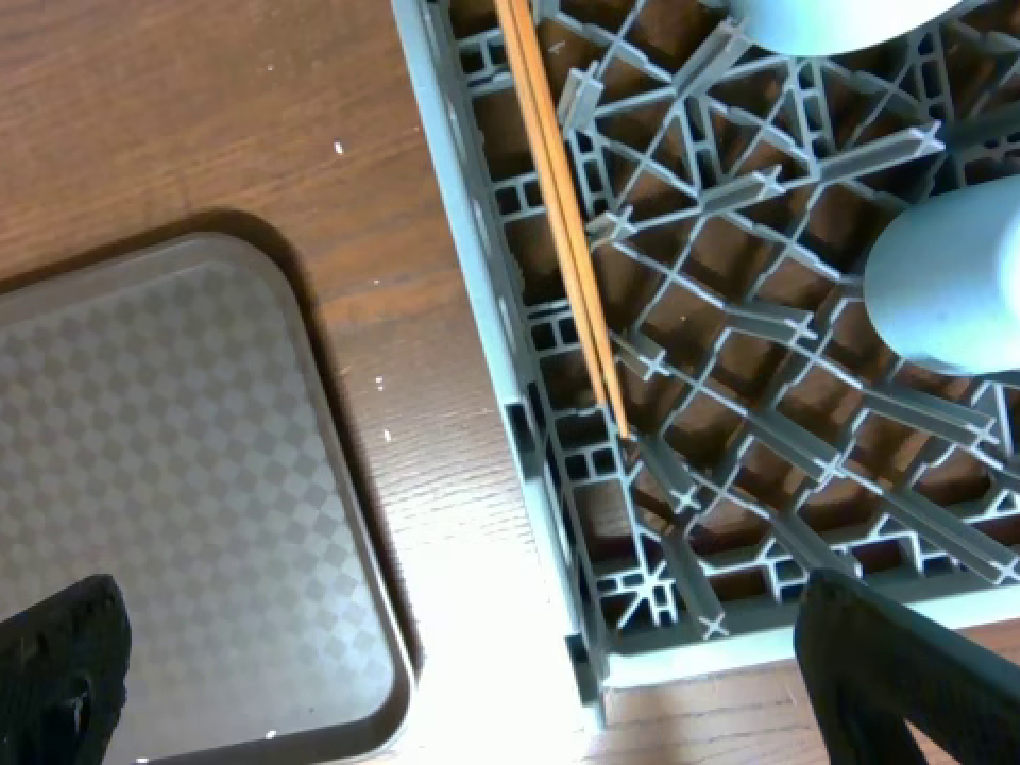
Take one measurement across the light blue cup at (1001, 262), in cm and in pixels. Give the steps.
Physical size: about 6.3 cm
Opposite edges: (991, 181), (1016, 368)
Size in the image = sqrt((1016 - 991)^2 + (368 - 181)^2) = 189 px
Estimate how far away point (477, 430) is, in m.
0.363
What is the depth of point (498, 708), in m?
0.386
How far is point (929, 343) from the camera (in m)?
0.253
